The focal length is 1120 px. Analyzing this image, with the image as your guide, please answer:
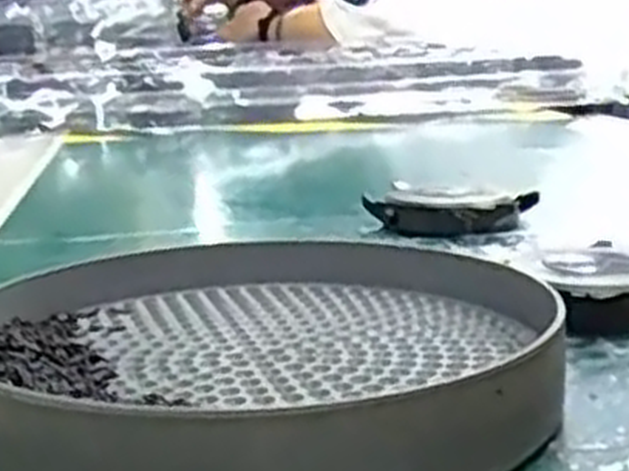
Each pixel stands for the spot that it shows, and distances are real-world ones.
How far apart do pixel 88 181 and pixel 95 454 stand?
0.514 m

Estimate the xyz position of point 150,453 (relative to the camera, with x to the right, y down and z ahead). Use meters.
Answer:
(-0.023, 0.031, 0.160)

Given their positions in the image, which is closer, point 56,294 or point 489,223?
point 56,294

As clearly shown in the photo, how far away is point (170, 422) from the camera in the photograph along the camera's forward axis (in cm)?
15.8

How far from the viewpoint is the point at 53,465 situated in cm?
16.7

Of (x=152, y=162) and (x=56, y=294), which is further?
(x=152, y=162)

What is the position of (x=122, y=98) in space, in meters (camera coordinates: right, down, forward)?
(-0.118, -0.085, 0.689)

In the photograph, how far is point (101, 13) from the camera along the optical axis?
107.7cm

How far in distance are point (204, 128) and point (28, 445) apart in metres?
0.537

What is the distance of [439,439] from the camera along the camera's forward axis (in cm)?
16.6

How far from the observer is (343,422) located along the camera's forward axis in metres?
0.160

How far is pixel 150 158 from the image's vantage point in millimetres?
668

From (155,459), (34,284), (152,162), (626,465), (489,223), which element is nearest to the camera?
(155,459)

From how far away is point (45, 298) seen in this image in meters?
0.245

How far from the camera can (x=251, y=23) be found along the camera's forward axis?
138.0 cm

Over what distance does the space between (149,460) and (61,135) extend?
532mm

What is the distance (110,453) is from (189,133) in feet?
1.762

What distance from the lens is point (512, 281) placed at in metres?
0.234

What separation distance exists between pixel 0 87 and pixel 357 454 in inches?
23.41

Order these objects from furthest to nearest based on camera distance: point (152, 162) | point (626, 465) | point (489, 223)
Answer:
1. point (152, 162)
2. point (489, 223)
3. point (626, 465)

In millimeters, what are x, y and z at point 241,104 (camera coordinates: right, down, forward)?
(-45, -82, 698)

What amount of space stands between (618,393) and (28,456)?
0.112m

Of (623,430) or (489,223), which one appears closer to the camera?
(623,430)
